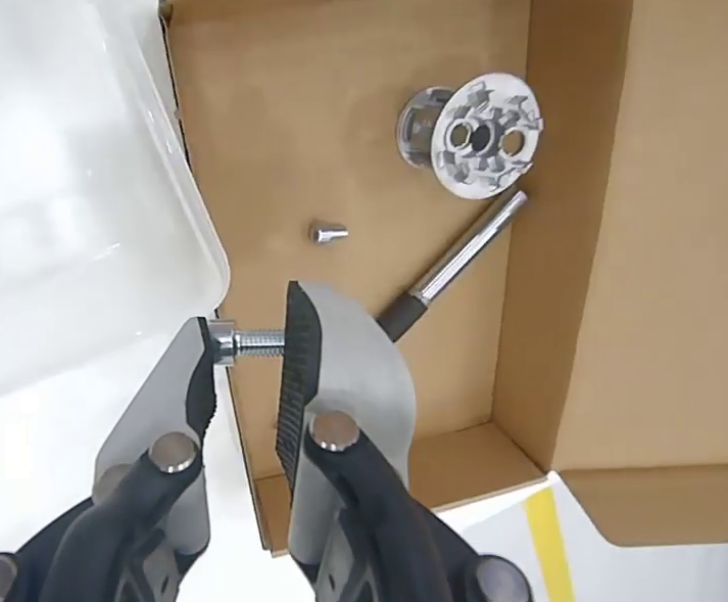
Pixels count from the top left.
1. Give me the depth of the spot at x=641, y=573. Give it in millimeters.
approximately 1995 millimeters
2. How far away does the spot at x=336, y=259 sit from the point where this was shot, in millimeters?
approximately 317 millimeters
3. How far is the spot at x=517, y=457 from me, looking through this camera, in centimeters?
approximately 38.9 centimeters
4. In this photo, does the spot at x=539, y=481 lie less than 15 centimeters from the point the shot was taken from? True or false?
false
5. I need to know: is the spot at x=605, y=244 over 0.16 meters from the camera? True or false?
true
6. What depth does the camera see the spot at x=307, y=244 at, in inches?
approximately 12.0 inches
